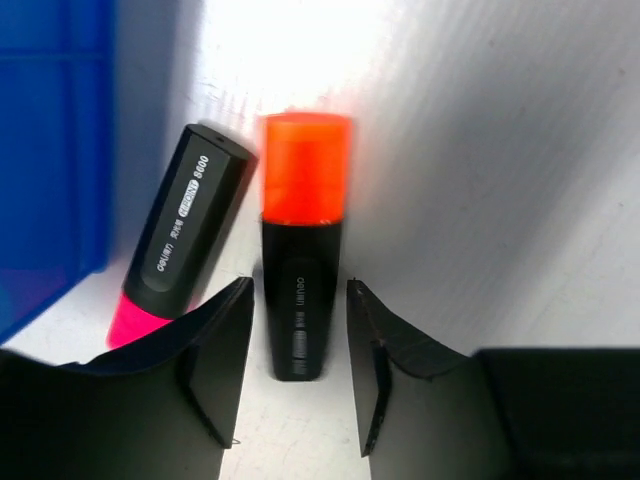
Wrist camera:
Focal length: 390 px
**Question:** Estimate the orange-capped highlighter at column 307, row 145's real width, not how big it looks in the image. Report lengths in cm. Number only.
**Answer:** 2.7

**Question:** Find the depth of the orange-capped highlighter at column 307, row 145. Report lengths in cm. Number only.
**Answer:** 11.4

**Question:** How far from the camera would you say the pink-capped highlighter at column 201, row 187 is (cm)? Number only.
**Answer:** 12.9

